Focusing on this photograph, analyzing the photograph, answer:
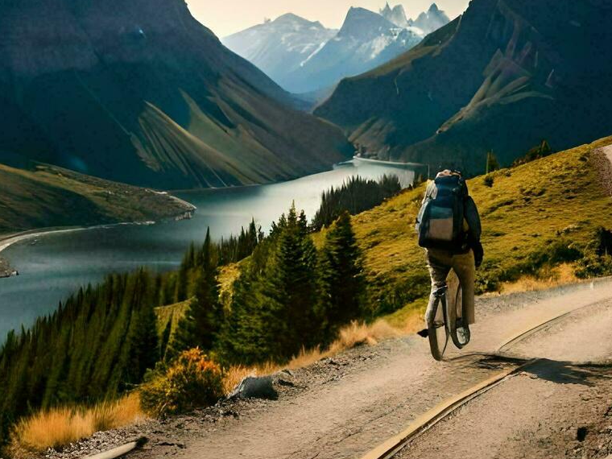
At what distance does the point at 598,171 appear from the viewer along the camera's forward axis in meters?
62.6

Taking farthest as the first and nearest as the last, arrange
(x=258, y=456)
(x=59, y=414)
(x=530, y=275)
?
1. (x=530, y=275)
2. (x=59, y=414)
3. (x=258, y=456)

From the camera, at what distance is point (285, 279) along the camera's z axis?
41025mm

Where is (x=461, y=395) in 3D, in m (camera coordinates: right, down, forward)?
(2.64, 2.87, 11.90)

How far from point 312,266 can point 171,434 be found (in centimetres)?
3398

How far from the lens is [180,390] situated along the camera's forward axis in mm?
12271

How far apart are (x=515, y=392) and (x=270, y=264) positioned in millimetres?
32495

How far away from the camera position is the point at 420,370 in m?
14.6

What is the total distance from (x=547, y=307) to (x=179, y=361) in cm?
1383

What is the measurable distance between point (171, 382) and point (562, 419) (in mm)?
6613

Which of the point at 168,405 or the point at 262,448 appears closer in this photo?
the point at 262,448

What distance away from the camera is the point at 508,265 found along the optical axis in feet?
127

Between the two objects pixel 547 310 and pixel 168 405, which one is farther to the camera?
pixel 547 310

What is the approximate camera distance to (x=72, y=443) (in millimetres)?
10197

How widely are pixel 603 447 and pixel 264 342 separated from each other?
104ft

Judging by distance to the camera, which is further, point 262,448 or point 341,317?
point 341,317

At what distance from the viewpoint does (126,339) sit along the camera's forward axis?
62654 millimetres

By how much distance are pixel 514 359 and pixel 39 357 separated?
64459 mm

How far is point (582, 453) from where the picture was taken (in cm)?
919

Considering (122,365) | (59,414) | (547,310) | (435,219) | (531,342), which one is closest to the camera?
(59,414)

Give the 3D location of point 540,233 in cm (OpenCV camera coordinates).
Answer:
(1559, 28, 4648)

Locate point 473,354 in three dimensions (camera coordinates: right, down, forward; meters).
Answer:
(3.81, 2.88, 15.87)

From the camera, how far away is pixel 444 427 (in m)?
10.4
